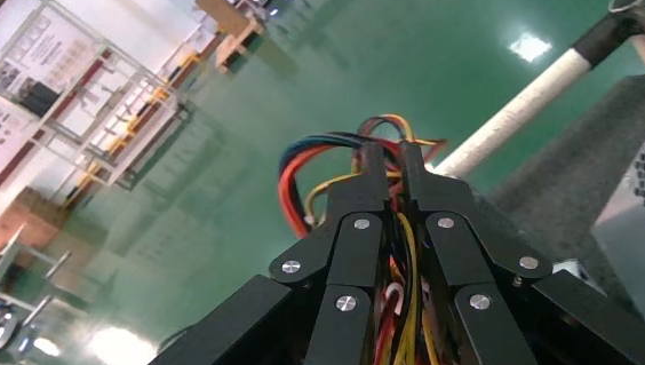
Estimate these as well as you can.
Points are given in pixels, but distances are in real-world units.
[INFO] distance from pixel x=632, y=96 to pixel x=592, y=53: 6 cm
[INFO] distance camera to pixel x=567, y=223: 46 cm
[INFO] sensor-to-pixel x=599, y=188 distance: 45 cm
[INFO] range to pixel x=592, y=53: 46 cm
